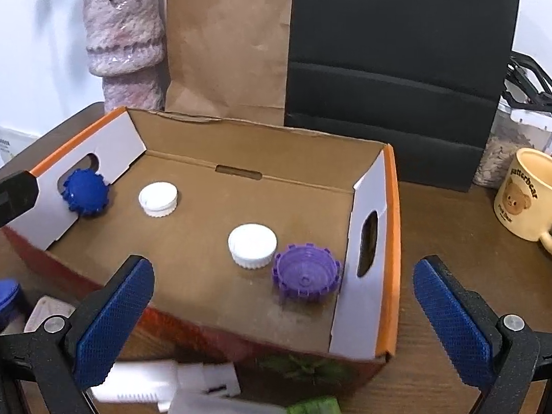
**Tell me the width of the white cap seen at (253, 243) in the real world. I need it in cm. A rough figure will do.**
Probably around 4 cm.

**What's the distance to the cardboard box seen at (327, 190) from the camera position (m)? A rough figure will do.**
I'd estimate 0.35 m.

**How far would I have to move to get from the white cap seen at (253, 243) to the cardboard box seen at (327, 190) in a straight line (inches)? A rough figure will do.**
~5 in

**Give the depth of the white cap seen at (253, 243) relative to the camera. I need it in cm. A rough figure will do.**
About 26 cm.

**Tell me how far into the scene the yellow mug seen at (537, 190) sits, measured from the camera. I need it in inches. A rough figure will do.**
Approximately 10 in.

